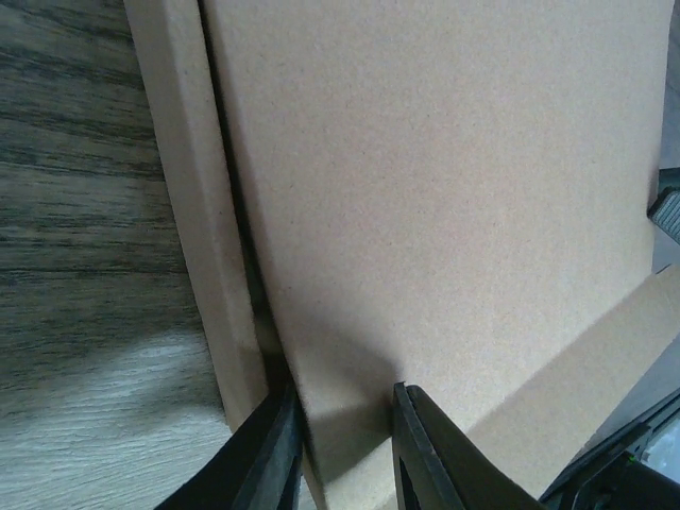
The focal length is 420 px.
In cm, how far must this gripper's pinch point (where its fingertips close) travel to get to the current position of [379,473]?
1.7

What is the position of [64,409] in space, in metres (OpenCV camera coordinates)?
(-0.067, 0.036, 0.098)

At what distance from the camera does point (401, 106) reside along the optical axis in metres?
0.088

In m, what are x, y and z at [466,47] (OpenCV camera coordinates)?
(0.029, -0.051, 0.099)

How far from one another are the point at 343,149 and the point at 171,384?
3.12 inches

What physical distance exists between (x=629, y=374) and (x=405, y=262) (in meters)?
0.141

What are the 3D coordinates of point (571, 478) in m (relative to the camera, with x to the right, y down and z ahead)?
(0.202, 0.196, 0.367)

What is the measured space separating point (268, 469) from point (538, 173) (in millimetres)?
112

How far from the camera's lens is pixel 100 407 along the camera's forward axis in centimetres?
10.3

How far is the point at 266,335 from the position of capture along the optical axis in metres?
0.078

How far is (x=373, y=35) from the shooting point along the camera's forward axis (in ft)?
0.268

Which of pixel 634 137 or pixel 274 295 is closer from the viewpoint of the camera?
pixel 274 295

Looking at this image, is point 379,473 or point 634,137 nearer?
point 379,473

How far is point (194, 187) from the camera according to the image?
7.0 centimetres

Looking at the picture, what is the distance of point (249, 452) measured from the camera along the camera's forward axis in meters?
0.064

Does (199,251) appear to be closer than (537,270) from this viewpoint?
Yes

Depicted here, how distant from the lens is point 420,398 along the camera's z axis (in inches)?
3.25

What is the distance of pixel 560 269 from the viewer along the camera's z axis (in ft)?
0.469

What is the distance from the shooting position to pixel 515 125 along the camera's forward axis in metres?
0.116

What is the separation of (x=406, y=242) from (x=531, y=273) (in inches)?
2.33

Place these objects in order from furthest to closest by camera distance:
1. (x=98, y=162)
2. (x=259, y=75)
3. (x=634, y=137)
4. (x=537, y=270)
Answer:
(x=634, y=137)
(x=537, y=270)
(x=98, y=162)
(x=259, y=75)

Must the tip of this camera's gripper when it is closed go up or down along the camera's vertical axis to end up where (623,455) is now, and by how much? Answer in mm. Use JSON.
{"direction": "down", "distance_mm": 160}

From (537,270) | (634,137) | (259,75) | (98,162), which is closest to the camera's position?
(259,75)

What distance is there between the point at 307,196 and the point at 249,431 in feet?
0.139

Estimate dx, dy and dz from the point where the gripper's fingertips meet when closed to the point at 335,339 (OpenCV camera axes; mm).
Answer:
(-2, -18, -11)

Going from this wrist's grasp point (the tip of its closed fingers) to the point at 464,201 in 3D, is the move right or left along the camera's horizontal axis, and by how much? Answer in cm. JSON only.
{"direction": "right", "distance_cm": 3.0}

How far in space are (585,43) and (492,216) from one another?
75mm
